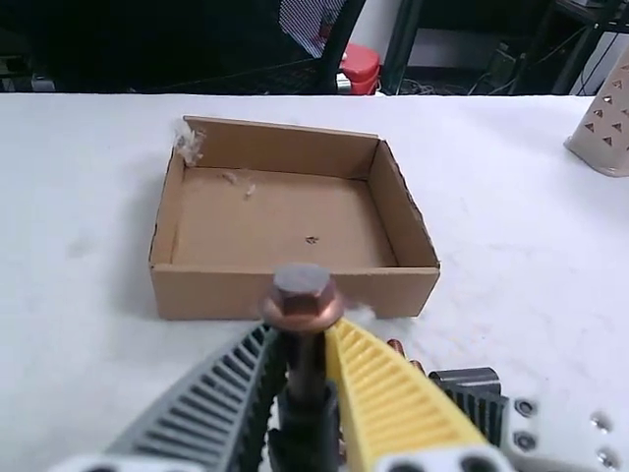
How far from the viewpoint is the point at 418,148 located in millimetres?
424

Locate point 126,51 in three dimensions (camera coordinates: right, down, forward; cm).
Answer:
(-22.3, -21.8, 52.5)

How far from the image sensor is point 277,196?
1.031 feet

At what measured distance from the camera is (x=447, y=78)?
2.090 meters

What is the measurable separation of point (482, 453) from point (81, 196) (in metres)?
0.287

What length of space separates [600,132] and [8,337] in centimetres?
51.0

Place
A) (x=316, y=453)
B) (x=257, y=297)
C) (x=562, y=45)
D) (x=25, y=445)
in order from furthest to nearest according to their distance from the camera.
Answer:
(x=562, y=45)
(x=257, y=297)
(x=25, y=445)
(x=316, y=453)

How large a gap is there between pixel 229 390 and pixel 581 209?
0.401 metres

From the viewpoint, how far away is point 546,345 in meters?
0.273

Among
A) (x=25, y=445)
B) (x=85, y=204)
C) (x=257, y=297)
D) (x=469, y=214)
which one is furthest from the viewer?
(x=469, y=214)

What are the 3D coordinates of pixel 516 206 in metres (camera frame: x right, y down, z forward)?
(0.173, -0.026, 0.383)

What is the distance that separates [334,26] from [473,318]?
0.493 m

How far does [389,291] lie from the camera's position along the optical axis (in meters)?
0.238

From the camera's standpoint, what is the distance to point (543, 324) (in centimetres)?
28.5

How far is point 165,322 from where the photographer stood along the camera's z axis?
23.7 centimetres

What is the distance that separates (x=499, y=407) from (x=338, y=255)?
0.172m

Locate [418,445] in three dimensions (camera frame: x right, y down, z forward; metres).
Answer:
(0.019, 0.038, 0.081)

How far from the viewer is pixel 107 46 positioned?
0.515 m

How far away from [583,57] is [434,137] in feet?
4.431

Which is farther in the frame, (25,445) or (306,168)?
(306,168)

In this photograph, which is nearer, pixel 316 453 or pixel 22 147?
pixel 316 453

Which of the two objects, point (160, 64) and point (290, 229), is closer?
point (290, 229)

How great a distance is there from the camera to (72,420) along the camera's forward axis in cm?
19.2
